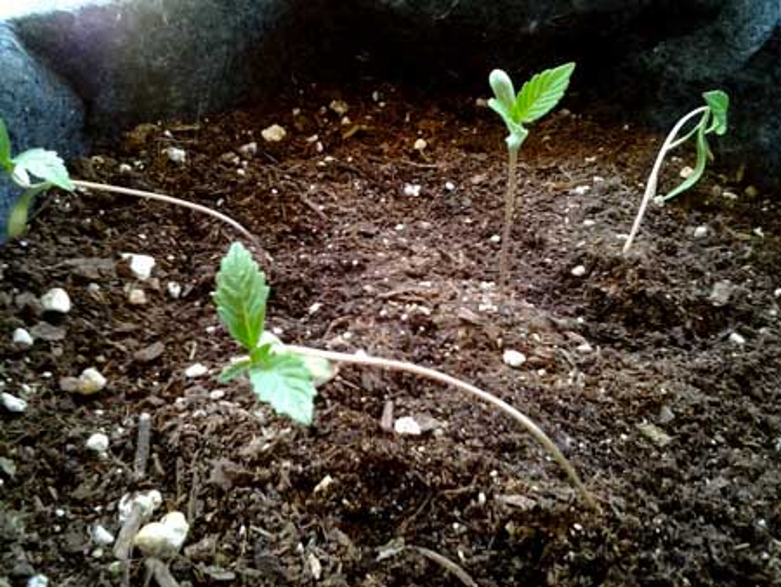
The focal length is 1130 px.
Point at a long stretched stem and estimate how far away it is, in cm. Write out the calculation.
Location: (462, 388)
Opposite edges: (285, 346), (597, 506)
Size in the image = √((597 − 285)² + (506 − 346)²) = 351 px
Actual size ≈ 5.8 cm
Depth = focal length × actual size ÷ size in the image = 1130 × 5.8 ÷ 351 = 18.7 cm
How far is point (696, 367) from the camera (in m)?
0.224
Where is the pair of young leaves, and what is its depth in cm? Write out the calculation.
Location: (261, 344)
Opposite edges: (223, 257), (306, 424)
Size in the image = √((306 − 223)² + (424 − 257)²) = 186 px
Actual size ≈ 2.9 cm
Depth = focal length × actual size ÷ size in the image = 1130 × 2.9 ÷ 186 = 17.6 cm
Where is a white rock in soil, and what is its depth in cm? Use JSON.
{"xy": [164, 535], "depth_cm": 18.8}
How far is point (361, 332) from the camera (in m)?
0.224
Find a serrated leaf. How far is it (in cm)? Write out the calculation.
Location: (242, 296)
Opposite edges: (235, 244), (247, 349)
Size in the image = √((247 − 235)² + (349 − 244)²) = 106 px
Actual size ≈ 1.7 cm
Depth = focal length × actual size ÷ size in the image = 1130 × 1.7 ÷ 106 = 18.1 cm
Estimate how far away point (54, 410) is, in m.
0.205
